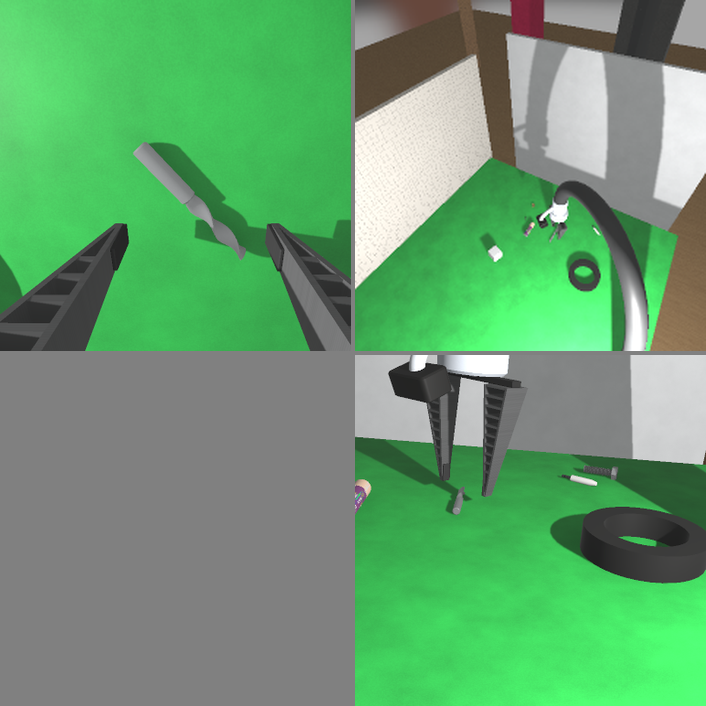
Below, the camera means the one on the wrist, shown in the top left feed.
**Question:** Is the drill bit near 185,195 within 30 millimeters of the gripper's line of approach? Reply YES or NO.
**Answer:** YES

